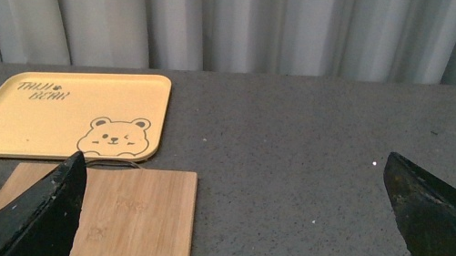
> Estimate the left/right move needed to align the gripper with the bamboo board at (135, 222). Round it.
8 cm left, more or less.
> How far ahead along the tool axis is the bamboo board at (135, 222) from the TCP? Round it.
Still 19 cm.
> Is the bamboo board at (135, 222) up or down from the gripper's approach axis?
It's down in the gripper's frame.
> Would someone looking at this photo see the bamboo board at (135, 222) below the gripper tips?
Yes.
